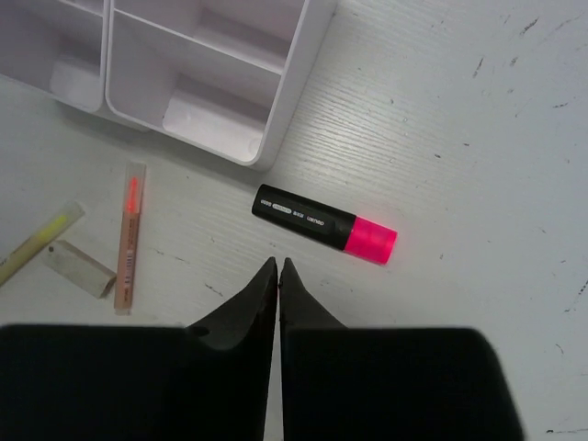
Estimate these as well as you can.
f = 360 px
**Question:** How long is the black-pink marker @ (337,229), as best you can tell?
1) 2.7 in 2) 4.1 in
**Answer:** 2)

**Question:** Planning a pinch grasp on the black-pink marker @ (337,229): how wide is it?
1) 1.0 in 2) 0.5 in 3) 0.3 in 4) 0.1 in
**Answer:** 1)

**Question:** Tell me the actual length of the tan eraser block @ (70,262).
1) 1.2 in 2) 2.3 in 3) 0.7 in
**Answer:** 2)

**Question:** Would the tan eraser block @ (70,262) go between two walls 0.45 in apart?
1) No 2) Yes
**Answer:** 1)

